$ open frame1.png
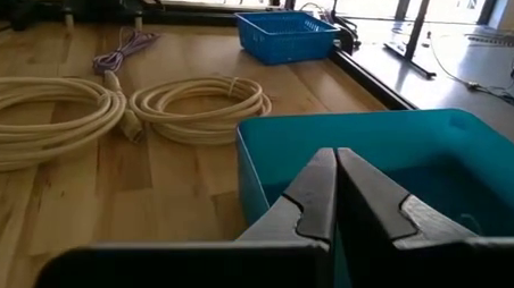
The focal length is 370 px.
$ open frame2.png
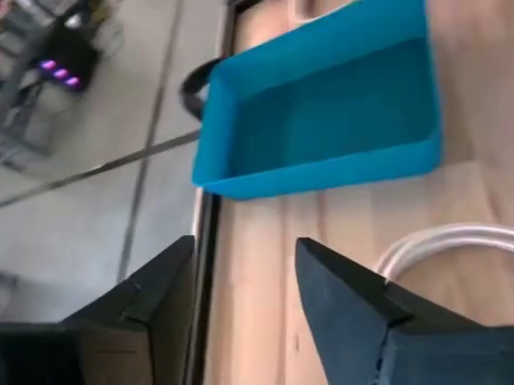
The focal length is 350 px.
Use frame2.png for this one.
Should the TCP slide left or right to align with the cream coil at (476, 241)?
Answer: Right
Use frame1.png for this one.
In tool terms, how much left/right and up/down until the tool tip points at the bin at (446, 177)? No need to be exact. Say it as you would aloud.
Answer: Right by one hundred thirty-nine millimetres, then down by one hundred fifty-five millimetres
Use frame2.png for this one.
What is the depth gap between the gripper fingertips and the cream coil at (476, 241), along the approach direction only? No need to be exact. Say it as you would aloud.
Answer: One hundred forty-seven millimetres
